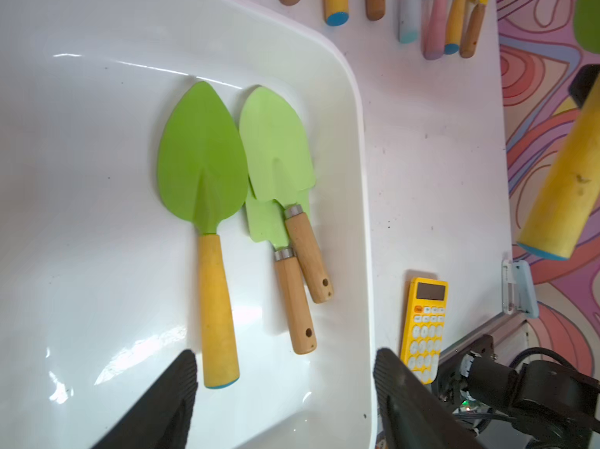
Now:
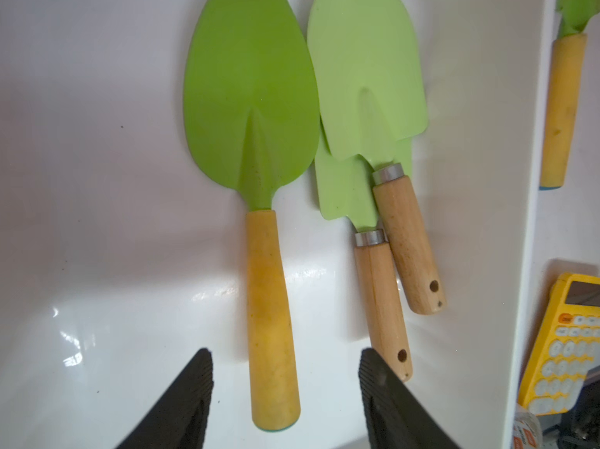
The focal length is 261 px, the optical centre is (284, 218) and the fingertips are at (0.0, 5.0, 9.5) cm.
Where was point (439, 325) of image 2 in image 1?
[333, 312]
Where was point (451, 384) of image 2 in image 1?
[341, 353]
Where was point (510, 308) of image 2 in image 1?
[363, 289]
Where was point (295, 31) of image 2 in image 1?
[231, 124]
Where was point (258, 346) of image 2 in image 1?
[209, 326]
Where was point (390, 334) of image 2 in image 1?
[300, 318]
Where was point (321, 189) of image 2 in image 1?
[250, 221]
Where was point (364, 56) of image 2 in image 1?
[274, 140]
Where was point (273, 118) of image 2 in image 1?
[218, 175]
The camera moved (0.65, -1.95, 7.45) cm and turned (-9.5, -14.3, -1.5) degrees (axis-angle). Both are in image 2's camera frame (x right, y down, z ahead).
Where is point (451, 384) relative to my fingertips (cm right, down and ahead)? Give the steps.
In image 1: (341, 353)
Lens distortion: small
Corrected for the turn = (341, 353) rotated by (9.5, 14.3, 1.5) degrees = (405, 313)
Disparity in y = 313 - 384 = -71 px
Pixels from centre = 313 - 218 = 95 px
Depth = (focal length × move down - pixels from centre × move ahead) / disparity = (261 × (-1.95) - 95 × 7.45) / (-71) = (-508.95 - 707.75) / (-71) = -1216.7 / (-71) = 17.1 cm
Right of the camera ≈ 10.9 cm
Down from the camera ≈ 10.2 cm
From the fingertips = (right, down, depth) - fingertips = (10.9, 10.2, 17.1) - (0.0, 5.0, 9.5) = (10.9, 5.2, 7.6) cm
Between the fingers? no
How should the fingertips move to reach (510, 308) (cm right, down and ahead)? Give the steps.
In image 1: (363, 289)
Lens distortion: small
Corrected for the turn = (363, 289) rotated by (9.5, 14.3, 1.5) degrees = (436, 252)
Disparity in x = 436 - 510 = -74 px
Pixels from centre = 436 - 284 = 152 px
Depth = (focal length × move right - pixels from centre × move ahead) / disparity = (261 × 0.65 - 152 × 7.45) / (-74) = (169.65 - 1132.4) / (-74) = -962.75 / (-74) = 13.0 cm
Right of the camera ≈ 11.3 cm
Down from the camera ≈ 4.2 cm
From the fingertips = (right, down, depth) - fingertips = (11.3, 4.2, 13.0) - (0.0, 5.0, 9.5) = (11.3, -0.8, 3.5) cm
Between the fingers? no
